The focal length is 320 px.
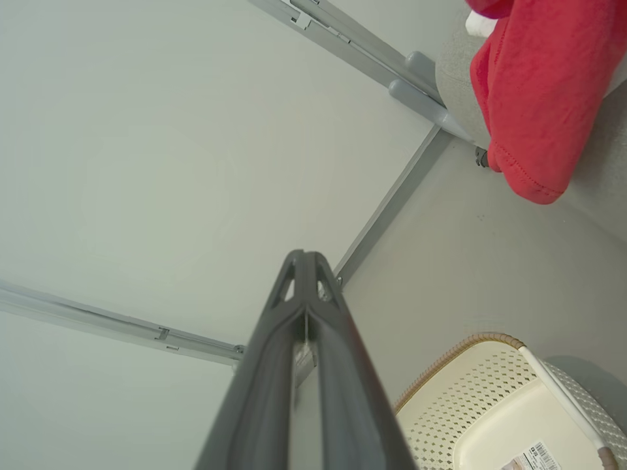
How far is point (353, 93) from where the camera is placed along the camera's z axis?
75.2 cm

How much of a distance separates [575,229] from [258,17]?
0.703m

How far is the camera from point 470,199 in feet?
2.379

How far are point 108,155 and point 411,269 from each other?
79.5 cm

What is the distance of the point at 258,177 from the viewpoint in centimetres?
82.6

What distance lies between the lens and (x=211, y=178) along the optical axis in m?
0.809

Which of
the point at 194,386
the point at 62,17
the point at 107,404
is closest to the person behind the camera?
the point at 62,17

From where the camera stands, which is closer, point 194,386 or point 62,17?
point 62,17

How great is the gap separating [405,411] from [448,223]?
0.433 meters

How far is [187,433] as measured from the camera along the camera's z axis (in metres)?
0.785

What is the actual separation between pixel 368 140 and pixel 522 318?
51.1 cm

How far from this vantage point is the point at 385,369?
30.00 inches

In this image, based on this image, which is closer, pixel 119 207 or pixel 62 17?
pixel 62 17

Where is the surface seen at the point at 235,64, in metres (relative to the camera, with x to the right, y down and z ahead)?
(-0.173, -0.376, 0.690)

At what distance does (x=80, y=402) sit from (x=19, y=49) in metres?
0.801

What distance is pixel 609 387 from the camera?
1.333 feet

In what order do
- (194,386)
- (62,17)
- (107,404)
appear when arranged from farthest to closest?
(194,386), (107,404), (62,17)

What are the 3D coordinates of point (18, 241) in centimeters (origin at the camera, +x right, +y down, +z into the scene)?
(-80.1, 1.7, 80.1)

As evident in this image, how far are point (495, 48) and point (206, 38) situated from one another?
0.612 m

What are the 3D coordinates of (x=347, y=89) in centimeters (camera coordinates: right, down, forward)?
(7.8, -34.1, 74.6)

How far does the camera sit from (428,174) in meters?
0.885

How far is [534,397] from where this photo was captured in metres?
0.470

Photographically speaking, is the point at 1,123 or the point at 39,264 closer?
the point at 1,123
